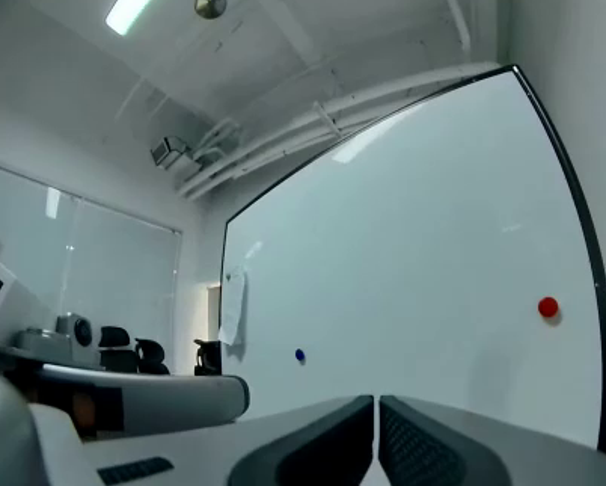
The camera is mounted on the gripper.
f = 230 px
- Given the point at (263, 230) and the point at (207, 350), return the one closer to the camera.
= point at (263, 230)
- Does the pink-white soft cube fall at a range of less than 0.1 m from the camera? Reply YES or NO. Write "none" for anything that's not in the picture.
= none
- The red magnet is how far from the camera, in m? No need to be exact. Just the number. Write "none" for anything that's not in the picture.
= 0.19
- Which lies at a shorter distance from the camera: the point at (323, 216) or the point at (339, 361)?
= point at (339, 361)
